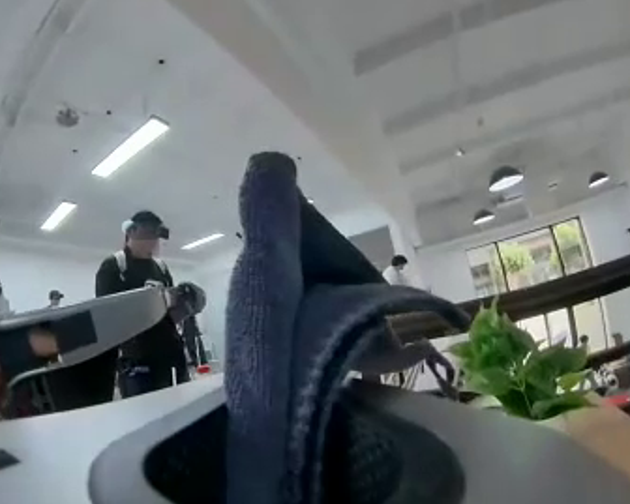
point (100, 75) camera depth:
2.2 m
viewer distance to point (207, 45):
2.3 m
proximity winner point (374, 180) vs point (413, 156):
point (374, 180)
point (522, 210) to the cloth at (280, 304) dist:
7.7 m
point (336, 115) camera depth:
1.7 m
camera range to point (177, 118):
3.2 m
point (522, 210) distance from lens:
6.0 m
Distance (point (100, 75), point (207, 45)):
1.2 m
